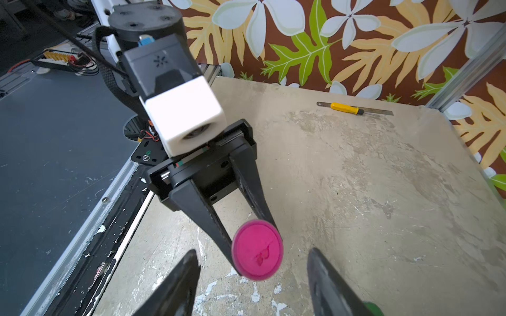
**Width across the pink lid, please. No need to be exact.**
3 cm.

